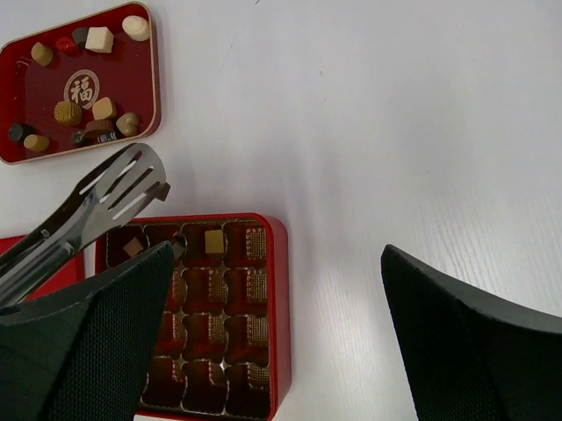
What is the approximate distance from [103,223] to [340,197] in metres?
0.210

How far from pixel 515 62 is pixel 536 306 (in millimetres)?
216

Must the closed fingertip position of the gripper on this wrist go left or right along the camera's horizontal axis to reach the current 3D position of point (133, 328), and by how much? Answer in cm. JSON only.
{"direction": "left", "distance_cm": 4.5}

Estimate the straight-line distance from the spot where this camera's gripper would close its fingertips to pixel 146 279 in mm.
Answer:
54

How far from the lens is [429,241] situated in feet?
1.028

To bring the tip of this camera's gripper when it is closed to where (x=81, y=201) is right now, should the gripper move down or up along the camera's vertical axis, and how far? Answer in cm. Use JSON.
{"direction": "up", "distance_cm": 2.3}

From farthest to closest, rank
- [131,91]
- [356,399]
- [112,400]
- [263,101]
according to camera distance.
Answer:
[131,91], [263,101], [356,399], [112,400]

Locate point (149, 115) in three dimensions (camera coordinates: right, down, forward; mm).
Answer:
(-156, -111, 402)

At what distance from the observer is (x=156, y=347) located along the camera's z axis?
35.2 cm

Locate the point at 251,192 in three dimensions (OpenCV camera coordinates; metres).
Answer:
(-0.032, -0.019, 0.363)

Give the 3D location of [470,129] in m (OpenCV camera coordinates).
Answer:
(0.172, -0.074, 0.312)

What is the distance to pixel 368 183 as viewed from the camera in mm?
332

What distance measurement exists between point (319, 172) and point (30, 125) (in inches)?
15.21

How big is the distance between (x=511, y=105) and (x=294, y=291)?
263 mm

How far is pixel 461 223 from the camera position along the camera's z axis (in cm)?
30.8

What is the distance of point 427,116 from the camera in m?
0.323

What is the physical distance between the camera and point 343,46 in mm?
350

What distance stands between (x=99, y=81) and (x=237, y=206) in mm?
247

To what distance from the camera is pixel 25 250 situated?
0.186 meters

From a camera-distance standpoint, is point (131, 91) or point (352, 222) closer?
point (352, 222)

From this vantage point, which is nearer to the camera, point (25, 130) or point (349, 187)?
point (349, 187)

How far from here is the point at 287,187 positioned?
35.3cm

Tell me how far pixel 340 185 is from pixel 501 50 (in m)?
0.190

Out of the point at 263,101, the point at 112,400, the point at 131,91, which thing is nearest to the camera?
the point at 112,400

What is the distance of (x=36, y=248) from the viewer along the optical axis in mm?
188

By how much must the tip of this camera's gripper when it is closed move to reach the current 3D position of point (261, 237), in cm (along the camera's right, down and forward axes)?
(-1.9, 1.0, 20.1)

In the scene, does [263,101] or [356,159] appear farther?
[263,101]
